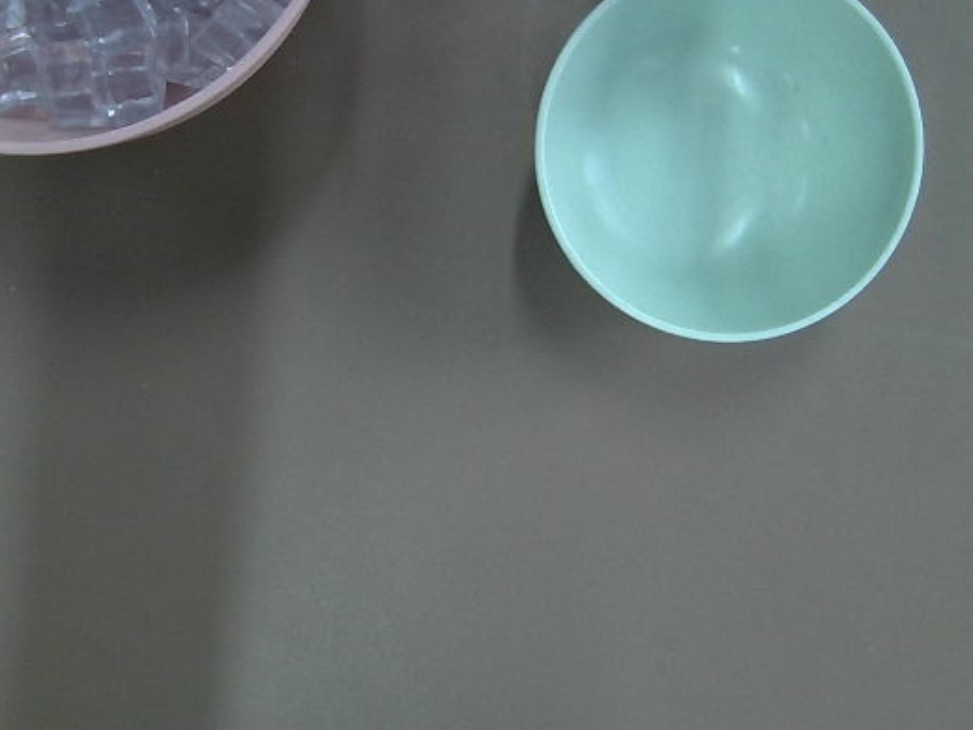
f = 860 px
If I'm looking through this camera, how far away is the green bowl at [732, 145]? Somewhere near 35.0 cm.
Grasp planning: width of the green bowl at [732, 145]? 13.7 cm, roughly.
